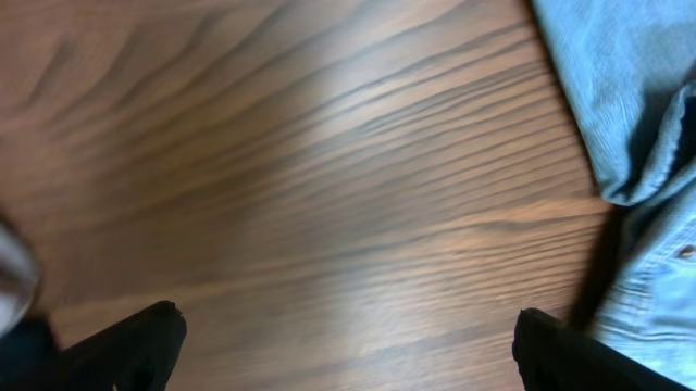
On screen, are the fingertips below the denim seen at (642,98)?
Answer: yes
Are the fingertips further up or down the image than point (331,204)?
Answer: down
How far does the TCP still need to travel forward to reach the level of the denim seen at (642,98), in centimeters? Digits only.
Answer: 12.2
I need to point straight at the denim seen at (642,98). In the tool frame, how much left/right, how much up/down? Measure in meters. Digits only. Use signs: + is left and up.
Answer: [-0.158, 0.037]
